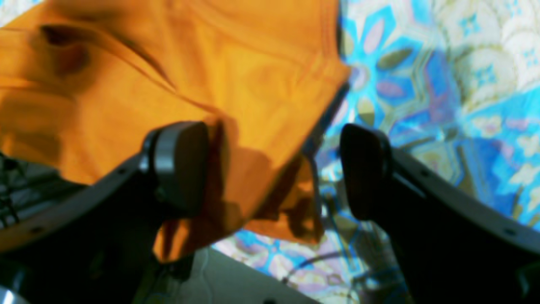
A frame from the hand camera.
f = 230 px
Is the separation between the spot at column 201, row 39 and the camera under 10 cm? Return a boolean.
False
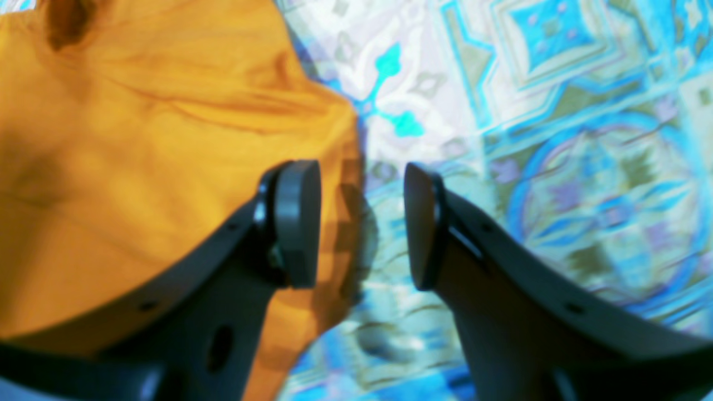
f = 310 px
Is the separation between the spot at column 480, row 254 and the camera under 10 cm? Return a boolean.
True
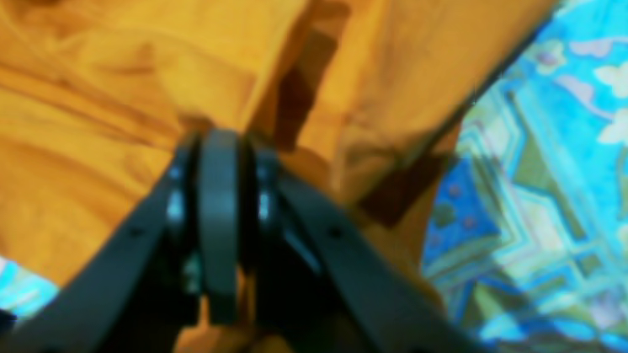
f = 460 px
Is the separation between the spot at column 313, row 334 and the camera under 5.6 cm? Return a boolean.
False
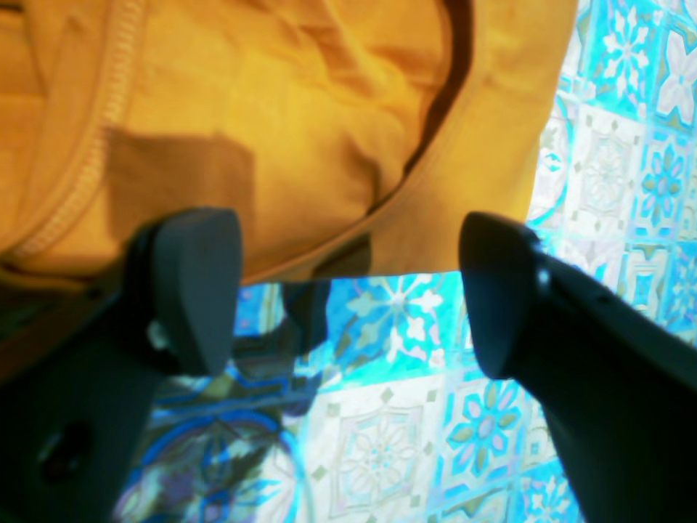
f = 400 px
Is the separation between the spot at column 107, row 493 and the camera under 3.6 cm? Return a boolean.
False
